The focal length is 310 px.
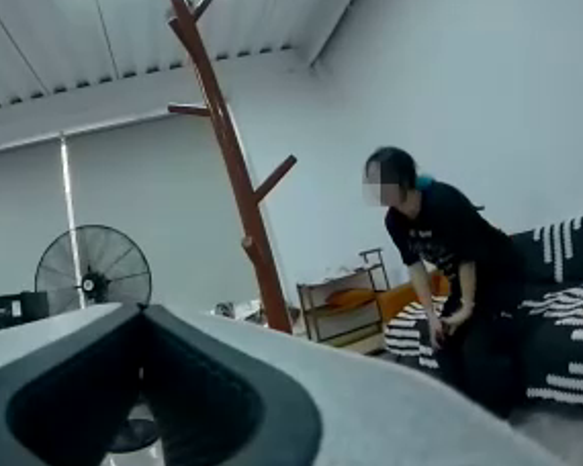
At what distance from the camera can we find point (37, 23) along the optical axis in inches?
50.15

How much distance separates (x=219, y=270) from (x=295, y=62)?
223.0 centimetres

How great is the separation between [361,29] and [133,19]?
190.2 centimetres

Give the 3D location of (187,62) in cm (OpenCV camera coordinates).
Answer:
(-88.6, -160.5, 251.1)

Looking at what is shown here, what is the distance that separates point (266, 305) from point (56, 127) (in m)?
2.847

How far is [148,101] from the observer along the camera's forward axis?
245.3 centimetres

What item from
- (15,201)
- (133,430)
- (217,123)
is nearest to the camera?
(217,123)

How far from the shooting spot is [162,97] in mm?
2504

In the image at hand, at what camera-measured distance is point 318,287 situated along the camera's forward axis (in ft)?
8.680

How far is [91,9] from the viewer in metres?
1.417

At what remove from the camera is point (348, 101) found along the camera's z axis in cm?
293.2

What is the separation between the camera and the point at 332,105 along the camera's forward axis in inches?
122.34

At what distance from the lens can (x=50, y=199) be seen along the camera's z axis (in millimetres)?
2239

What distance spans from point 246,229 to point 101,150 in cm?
271.6

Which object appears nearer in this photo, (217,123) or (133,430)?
(217,123)

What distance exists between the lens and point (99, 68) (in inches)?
80.21

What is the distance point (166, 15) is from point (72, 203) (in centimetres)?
189.2

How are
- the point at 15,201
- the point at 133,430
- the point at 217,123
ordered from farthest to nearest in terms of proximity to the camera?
the point at 15,201 > the point at 133,430 > the point at 217,123

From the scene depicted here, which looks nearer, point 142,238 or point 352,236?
point 142,238

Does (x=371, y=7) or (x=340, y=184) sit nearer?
(x=371, y=7)

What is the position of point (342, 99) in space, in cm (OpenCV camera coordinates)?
(56.2, -126.1, 299.9)

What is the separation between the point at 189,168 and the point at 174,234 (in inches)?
25.13

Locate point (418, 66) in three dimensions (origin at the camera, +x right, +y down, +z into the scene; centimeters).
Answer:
(98.5, -110.4, 213.2)
